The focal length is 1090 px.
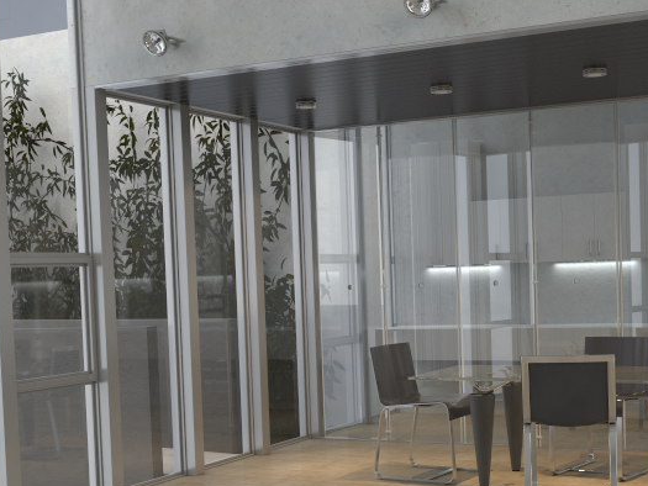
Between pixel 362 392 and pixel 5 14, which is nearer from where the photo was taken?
pixel 5 14

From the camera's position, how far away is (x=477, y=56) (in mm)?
6541

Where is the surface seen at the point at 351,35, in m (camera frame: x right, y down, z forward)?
(0.16, -1.17, 6.33)

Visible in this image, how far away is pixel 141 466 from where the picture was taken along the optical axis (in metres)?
7.60

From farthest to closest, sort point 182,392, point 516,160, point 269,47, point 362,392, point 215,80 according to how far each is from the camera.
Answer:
1. point 362,392
2. point 516,160
3. point 182,392
4. point 215,80
5. point 269,47

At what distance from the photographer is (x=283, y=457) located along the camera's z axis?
8633mm

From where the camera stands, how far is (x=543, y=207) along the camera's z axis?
8573 millimetres

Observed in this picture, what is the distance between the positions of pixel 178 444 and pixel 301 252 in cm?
234

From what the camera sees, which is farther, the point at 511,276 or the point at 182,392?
the point at 511,276

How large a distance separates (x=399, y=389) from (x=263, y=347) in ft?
4.87

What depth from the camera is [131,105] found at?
25.4 feet

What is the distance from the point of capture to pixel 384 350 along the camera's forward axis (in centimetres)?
774

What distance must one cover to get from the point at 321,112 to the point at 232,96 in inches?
41.3

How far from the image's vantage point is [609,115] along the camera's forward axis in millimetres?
8384

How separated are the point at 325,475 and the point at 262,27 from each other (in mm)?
3157

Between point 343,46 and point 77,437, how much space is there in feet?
9.85

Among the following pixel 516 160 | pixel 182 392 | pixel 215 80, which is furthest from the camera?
pixel 516 160

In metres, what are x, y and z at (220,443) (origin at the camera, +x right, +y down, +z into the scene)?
(-0.80, 1.55, 8.44)

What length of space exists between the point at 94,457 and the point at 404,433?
294cm

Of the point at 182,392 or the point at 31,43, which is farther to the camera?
the point at 182,392

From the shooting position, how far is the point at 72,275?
280 inches

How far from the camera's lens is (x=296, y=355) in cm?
951

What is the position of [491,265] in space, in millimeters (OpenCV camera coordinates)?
(1357, 184, 8800)
